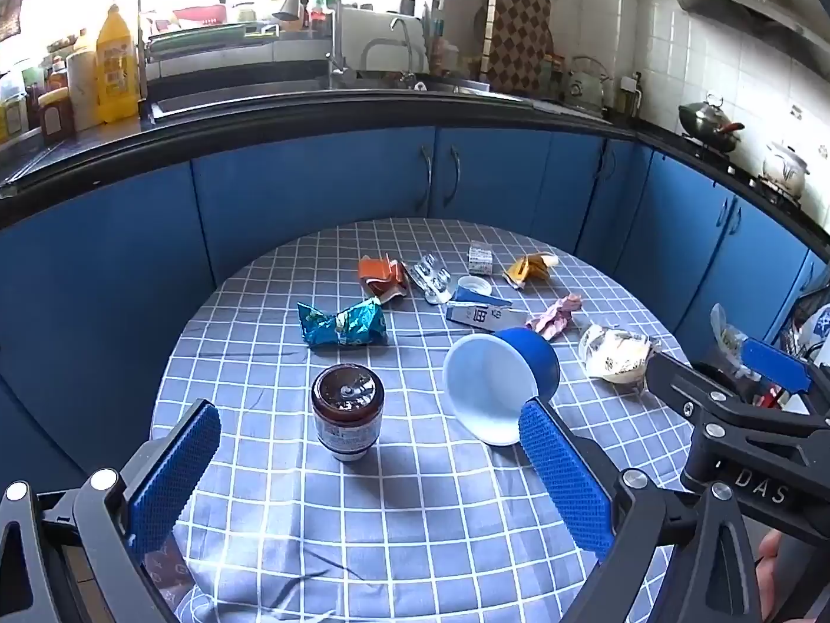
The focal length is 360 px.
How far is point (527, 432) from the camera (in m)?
0.106
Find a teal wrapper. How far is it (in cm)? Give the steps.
Position in the image: (341, 327)
Edge pixels: (300, 326), (384, 319)
Span in pixels = sqrt((384 - 300)^2 + (326 - 319)^2) = 84 px
Actual span: about 7.8 cm
Distance from the camera = focal length * actual span / span in pixels = 360 * 7.8 / 84 = 33.4 cm
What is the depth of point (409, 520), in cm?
20.8
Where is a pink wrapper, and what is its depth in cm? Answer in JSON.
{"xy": [555, 317], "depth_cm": 36.9}
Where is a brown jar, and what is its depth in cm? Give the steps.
Position in the image: (347, 412)
Edge pixels: (312, 415), (382, 408)
Span in pixels = sqrt((382 - 312)^2 + (415 - 408)^2) = 70 px
Actual span: about 4.1 cm
Distance from the camera = focal length * actual span / span in pixels = 360 * 4.1 / 70 = 21.1 cm
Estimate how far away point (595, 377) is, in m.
0.297
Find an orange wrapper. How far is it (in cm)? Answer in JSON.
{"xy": [382, 273], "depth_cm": 37.6}
